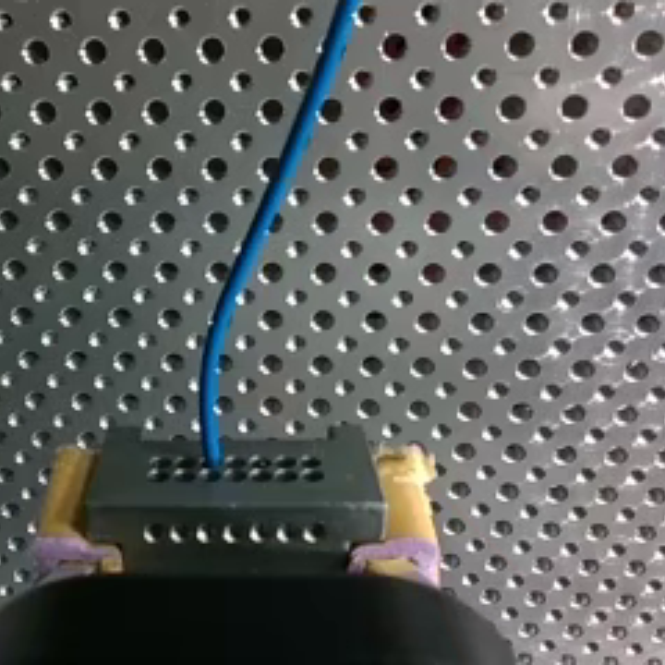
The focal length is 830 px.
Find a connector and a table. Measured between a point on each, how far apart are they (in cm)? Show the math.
Connector: at (234, 505), depth ≈ 11.1 cm
Table: at (536, 278), depth ≈ 31.1 cm
Offset across the image ≈ 12.4 cm
Depth offset = 31.1 - 11.1 = 20.0 cm
Distance = sqrt(offset across the image^2 + depth offset^2) = sqrt(12.4^2 + 20.0^2) = 23.5 cm
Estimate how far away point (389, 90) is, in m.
0.28
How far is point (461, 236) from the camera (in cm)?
30.3
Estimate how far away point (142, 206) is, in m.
0.31
